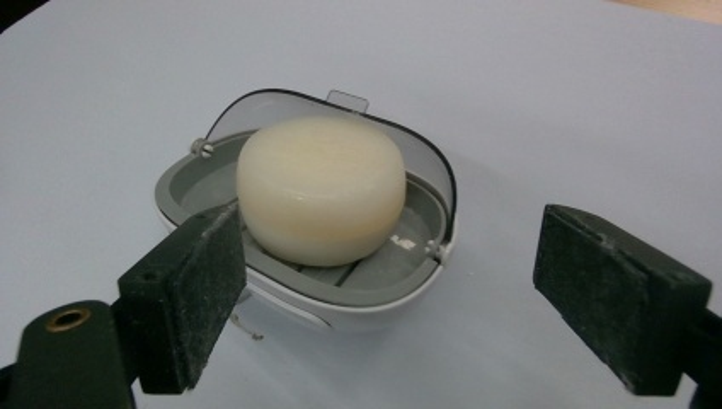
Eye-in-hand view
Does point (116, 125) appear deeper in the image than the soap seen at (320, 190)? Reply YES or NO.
YES

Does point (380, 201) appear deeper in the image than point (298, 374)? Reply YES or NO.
NO

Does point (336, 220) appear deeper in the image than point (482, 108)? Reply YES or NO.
NO

